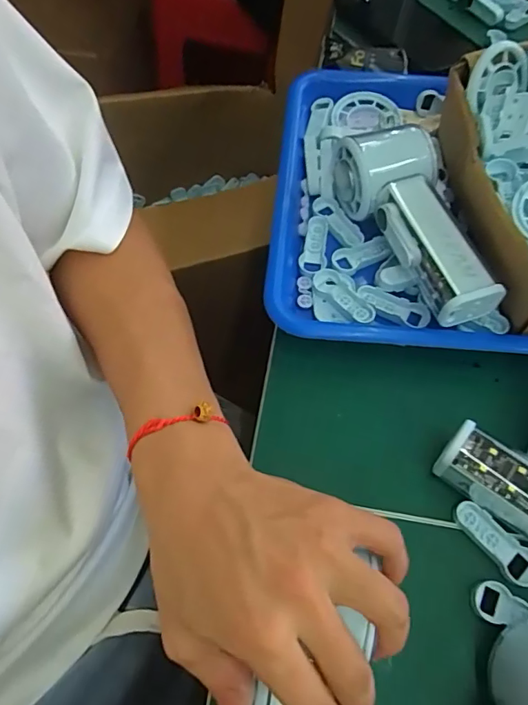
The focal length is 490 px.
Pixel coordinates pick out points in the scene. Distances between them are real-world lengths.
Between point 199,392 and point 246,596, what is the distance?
102 millimetres

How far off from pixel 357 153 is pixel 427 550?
9.95 inches

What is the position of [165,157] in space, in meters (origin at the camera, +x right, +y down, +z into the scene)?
(-0.172, -0.341, 0.855)

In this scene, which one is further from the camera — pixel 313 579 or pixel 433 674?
pixel 433 674

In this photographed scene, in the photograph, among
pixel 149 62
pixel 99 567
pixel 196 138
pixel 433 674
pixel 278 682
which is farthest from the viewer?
pixel 149 62

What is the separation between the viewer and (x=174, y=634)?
20.8 cm

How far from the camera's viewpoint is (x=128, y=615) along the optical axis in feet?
1.026

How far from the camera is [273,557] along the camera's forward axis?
7.78 inches

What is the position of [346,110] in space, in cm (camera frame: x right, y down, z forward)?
(7.0, -20.6, 41.0)

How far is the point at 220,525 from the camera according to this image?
20.8cm

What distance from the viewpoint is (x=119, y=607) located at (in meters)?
0.316

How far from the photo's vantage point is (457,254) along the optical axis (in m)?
0.297

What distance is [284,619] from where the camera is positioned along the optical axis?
0.187m

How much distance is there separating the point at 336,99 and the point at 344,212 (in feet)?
0.386

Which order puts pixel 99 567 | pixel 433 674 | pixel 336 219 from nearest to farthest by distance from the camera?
1. pixel 433 674
2. pixel 99 567
3. pixel 336 219

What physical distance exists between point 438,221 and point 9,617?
31.8 centimetres

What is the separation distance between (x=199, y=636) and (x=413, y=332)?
7.87 inches

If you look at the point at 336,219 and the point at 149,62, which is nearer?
the point at 336,219

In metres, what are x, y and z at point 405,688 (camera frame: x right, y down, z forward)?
(0.073, 0.173, 0.260)

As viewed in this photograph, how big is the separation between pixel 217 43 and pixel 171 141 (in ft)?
0.878

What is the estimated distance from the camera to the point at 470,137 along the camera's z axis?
0.309m

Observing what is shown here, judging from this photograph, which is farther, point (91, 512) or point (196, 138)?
point (196, 138)

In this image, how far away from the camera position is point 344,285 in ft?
1.108
